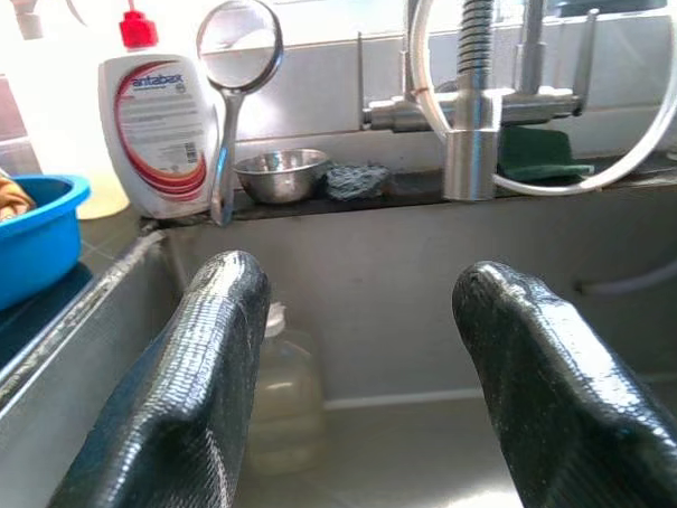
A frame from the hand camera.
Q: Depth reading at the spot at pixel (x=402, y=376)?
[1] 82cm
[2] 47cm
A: [2]
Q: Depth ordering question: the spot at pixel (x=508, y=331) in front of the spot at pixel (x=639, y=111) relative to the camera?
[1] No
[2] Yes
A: [2]
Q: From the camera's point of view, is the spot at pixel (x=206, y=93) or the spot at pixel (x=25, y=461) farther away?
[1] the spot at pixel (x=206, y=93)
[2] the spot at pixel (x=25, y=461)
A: [1]
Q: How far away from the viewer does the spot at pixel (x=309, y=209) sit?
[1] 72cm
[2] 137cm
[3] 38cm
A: [3]
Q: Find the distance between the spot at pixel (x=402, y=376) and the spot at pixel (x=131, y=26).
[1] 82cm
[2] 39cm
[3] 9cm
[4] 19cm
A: [2]
